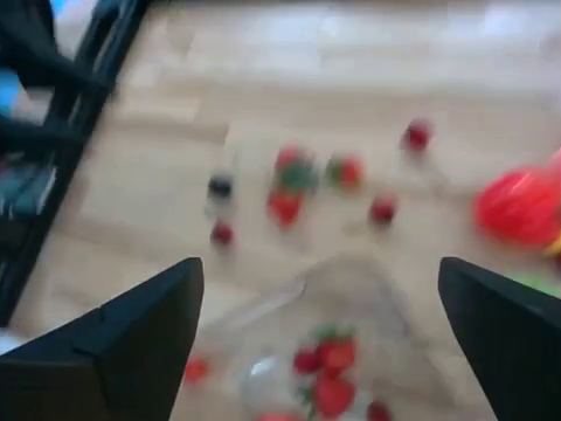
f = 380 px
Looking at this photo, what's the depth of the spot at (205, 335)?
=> ~36.5 centimetres
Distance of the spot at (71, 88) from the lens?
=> ~26.0 centimetres
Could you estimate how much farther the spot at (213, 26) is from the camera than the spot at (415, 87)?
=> ~12.9 centimetres
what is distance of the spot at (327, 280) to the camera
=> ~34.2 centimetres
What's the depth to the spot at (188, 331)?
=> ~9.5 centimetres
